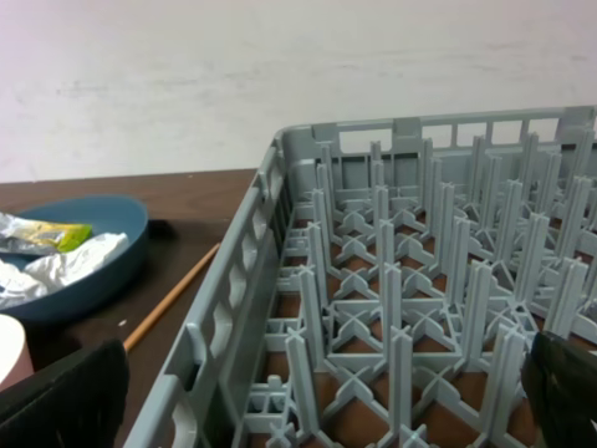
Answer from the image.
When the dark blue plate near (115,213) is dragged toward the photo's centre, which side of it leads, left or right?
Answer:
right
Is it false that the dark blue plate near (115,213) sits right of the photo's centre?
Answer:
yes
